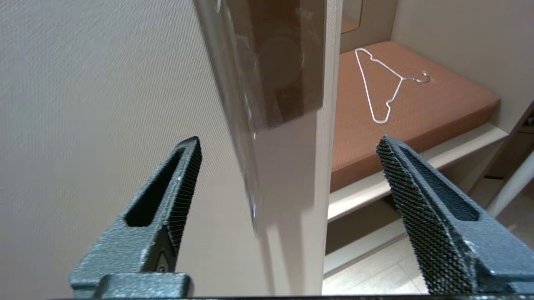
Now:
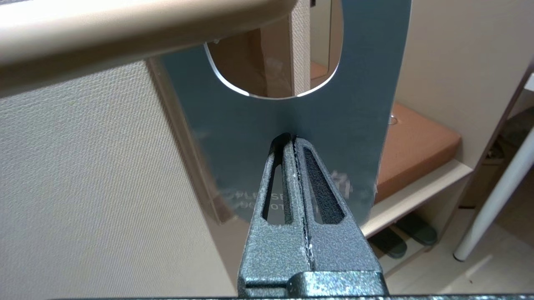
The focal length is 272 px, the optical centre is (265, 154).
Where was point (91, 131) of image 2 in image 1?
[127, 20]
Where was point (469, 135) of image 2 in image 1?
[507, 97]
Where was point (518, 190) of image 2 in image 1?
out of view
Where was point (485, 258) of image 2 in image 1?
[509, 227]
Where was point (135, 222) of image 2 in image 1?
[166, 127]
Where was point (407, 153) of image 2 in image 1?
[437, 113]
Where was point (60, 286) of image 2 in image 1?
[101, 181]
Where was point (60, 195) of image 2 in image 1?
[99, 86]
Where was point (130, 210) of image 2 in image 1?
[162, 112]
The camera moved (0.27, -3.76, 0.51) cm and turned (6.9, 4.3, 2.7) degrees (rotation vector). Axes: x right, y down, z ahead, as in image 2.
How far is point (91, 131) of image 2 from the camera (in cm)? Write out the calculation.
Same point in image 1: (127, 20)
Lens distortion: small
Without the rotation = (127, 20) rotated by (-6.9, -4.3, -2.7) degrees = (103, 61)
Disparity in y = 61 - 131 = -70 px
Pixels from centre = 61 - 154 = -93 px
Depth = (focal length * move down - pixels from centre * move ahead) / disparity = (272 * (-3.76) - (-93) * 0.51) / (-70) = (-1022.72 - (-47.43)) / (-70) = -975.29 / (-70) = 13.9 cm
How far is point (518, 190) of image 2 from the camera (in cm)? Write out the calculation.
Same point in image 1: out of view, so can't triangulate
Estimated depth: about 119.2 cm
